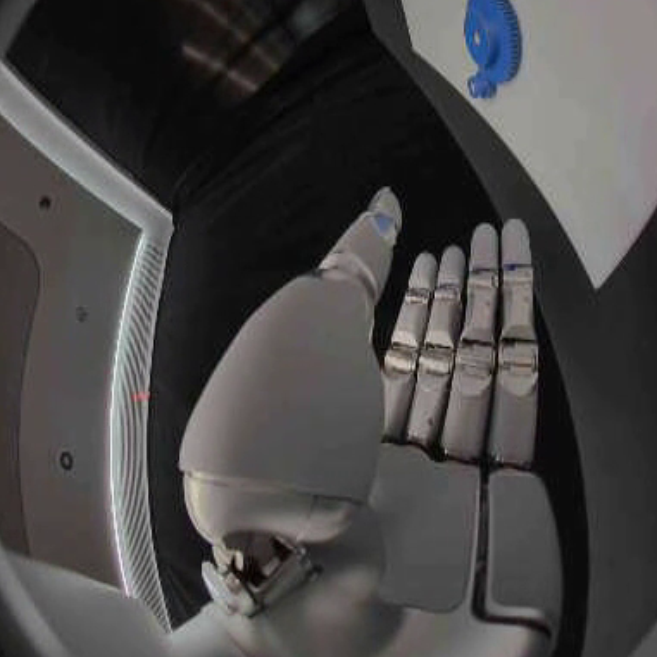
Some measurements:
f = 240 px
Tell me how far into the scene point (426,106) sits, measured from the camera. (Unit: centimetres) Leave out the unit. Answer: 67.3
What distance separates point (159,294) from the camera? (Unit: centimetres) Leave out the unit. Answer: 127.6
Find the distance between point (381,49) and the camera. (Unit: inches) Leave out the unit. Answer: 30.8
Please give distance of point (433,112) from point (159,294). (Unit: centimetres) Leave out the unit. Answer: 164.3
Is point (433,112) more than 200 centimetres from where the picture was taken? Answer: no
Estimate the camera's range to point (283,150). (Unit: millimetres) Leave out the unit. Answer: 980
